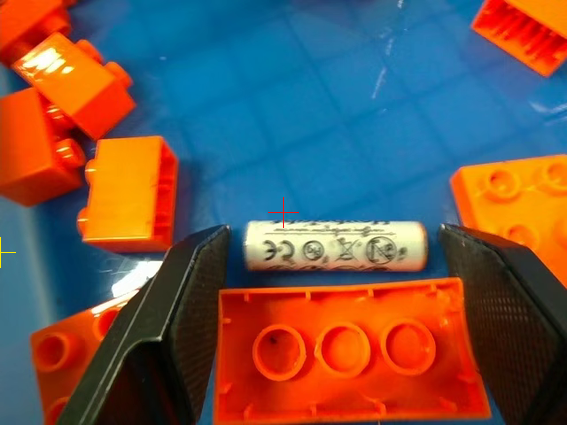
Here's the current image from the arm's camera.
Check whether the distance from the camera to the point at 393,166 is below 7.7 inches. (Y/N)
Y
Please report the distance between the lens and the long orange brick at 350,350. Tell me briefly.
3.4 inches.
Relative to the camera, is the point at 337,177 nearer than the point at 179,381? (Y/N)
N
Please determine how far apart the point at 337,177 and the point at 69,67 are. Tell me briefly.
I get 3.8 inches.
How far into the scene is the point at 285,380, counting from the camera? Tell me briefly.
About 3.3 inches from the camera.
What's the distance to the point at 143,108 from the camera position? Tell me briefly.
I'd say 5.1 inches.
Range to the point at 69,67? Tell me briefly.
The depth is 4.6 inches.
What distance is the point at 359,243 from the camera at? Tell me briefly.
Close to 3.9 inches.
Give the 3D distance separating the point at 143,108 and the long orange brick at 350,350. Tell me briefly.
Just about 4.3 inches.
